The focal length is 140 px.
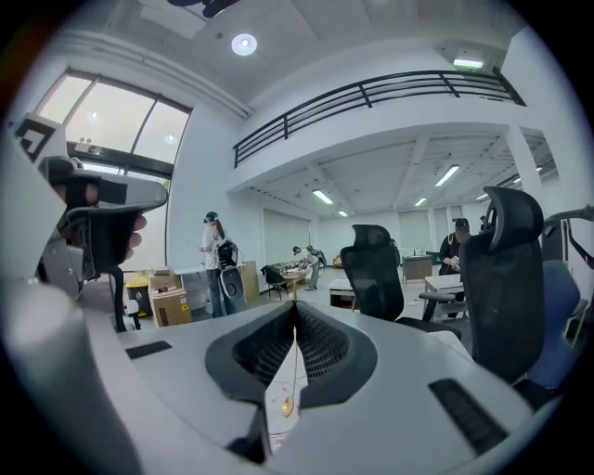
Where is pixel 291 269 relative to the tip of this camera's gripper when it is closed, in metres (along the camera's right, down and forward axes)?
(-0.220, 1.116, 4.420)

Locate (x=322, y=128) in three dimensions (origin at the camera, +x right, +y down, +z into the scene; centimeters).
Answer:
(33.7, -150.4, 169.4)

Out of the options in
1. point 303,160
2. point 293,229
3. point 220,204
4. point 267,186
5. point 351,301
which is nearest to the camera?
point 351,301

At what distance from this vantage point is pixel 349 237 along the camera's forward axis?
18.763ft

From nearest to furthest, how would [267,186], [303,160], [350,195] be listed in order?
[303,160], [267,186], [350,195]

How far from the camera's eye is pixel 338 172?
2.81 meters

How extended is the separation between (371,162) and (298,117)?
1.64 meters

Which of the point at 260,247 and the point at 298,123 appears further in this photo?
the point at 260,247

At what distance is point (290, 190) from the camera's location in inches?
148.66

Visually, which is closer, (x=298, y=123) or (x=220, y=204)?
(x=298, y=123)

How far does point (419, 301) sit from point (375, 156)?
2904 millimetres

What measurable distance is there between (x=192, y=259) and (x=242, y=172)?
1.91m

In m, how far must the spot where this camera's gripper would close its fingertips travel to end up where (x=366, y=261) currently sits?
0.86

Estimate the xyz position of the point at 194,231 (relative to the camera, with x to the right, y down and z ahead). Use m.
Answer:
(-1.903, -0.050, 2.205)

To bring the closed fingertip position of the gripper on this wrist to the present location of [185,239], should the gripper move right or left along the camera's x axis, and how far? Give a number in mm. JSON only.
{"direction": "left", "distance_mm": 1976}

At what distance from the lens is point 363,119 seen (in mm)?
1406

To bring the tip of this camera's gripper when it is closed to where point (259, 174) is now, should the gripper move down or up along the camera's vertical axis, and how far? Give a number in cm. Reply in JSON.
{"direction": "up", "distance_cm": 111.1}

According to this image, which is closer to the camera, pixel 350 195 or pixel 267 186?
pixel 267 186

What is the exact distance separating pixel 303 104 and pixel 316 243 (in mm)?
4946

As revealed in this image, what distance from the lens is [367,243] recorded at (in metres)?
0.85

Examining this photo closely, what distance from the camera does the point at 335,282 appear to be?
6.087 feet

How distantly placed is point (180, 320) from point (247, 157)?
316.8cm

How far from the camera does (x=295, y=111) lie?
216.3cm

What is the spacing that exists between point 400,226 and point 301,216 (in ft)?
13.41

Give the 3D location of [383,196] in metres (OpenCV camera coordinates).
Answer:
(2.793, -1.251, 4.101)

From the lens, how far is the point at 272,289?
11.592ft

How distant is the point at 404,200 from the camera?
4465 mm
